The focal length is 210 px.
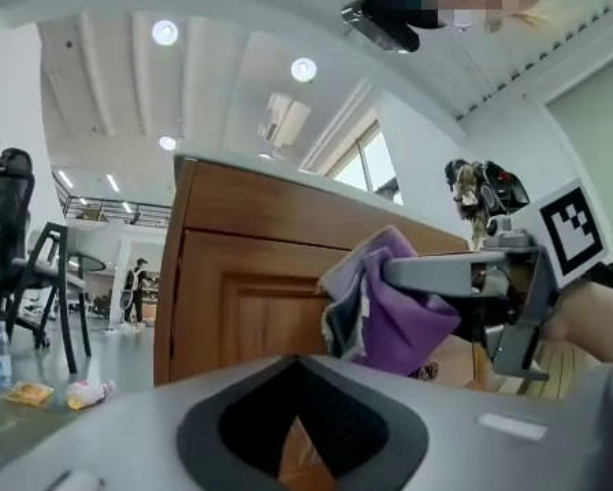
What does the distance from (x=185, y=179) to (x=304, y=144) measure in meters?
6.707

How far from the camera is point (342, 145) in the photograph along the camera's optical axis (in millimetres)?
5475

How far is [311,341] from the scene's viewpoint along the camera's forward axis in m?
0.191

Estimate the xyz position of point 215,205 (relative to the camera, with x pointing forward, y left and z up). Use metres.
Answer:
(0.179, 0.083, 0.037)

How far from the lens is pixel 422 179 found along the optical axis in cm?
306.7

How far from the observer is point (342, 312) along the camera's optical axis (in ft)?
0.527

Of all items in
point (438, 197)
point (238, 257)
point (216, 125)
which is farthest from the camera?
point (216, 125)

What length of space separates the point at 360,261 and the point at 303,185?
0.370 feet

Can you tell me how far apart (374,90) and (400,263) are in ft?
17.559

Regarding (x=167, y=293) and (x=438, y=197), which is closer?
(x=167, y=293)

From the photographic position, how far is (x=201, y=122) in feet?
16.459

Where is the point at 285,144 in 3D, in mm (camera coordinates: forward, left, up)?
(6110, 641, 3173)

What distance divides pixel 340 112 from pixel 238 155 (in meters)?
5.611

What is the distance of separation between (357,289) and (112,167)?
28.486ft

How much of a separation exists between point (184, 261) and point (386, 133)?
4.612 metres

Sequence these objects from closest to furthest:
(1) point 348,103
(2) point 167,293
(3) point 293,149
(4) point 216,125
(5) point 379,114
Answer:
1. (2) point 167,293
2. (5) point 379,114
3. (1) point 348,103
4. (4) point 216,125
5. (3) point 293,149

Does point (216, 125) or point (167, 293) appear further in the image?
point (216, 125)

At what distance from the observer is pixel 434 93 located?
2.059m

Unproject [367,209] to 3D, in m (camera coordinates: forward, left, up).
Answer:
(0.281, -0.084, 0.050)

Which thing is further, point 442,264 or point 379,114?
point 379,114

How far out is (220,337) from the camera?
14.9cm

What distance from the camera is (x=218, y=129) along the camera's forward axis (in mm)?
5346

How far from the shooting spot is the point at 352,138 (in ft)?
17.180
